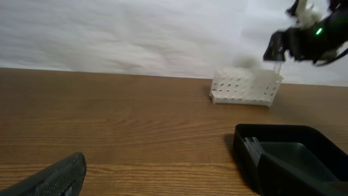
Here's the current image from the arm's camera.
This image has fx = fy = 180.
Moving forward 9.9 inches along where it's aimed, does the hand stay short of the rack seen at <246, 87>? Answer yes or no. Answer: Yes
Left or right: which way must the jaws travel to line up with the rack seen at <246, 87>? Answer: Right.
